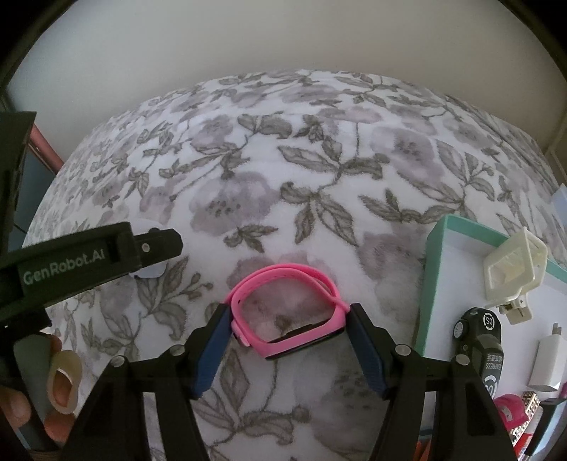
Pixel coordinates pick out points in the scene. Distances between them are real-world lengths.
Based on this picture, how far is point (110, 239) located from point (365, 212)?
0.15 m

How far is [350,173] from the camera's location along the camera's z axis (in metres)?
0.16

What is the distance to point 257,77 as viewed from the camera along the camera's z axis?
11.15 inches

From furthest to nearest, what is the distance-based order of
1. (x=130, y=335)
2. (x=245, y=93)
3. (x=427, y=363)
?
(x=245, y=93)
(x=130, y=335)
(x=427, y=363)

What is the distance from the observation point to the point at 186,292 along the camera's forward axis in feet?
0.47

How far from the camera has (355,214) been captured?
0.15 m

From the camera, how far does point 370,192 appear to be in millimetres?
154

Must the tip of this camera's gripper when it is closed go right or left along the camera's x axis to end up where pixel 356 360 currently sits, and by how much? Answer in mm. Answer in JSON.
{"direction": "right", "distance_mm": 39}

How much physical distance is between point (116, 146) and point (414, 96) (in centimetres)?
51.5

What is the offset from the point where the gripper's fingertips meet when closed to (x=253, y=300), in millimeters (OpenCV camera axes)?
(-22, -4, 5)

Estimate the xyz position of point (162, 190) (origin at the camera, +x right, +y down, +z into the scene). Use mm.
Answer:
(-130, -61, 193)

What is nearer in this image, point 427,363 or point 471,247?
point 427,363

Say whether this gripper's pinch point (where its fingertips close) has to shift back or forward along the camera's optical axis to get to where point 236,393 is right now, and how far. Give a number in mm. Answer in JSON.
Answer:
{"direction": "back", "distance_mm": 18}

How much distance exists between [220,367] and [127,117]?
59.1cm

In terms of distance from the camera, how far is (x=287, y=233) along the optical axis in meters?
0.15

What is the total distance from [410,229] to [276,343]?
0.12 meters

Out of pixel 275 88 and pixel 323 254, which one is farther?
pixel 275 88

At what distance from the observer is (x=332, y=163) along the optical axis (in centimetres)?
17.0

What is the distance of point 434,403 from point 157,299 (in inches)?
8.17

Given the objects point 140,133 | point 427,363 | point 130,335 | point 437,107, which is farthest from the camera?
point 140,133

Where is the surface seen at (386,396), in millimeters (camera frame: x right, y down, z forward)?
(37, 55, 62)

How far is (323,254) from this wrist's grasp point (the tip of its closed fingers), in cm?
4.1

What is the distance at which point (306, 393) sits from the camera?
0.349ft

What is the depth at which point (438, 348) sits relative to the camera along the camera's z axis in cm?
10.0

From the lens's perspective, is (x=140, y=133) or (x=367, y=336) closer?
(x=367, y=336)

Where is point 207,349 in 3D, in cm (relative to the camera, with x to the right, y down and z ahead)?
(-3.4, 4.2, 8.0)

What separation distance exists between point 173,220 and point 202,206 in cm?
3.0
